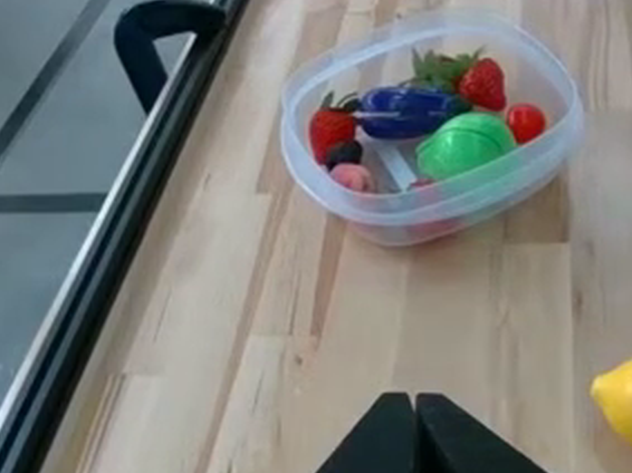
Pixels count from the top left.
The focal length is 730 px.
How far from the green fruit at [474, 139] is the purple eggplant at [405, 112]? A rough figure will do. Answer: The actual distance between the purple eggplant at [405, 112] and the green fruit at [474, 139] is close to 71 mm.
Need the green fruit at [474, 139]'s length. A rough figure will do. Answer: The estimated length of the green fruit at [474, 139] is 54 mm.
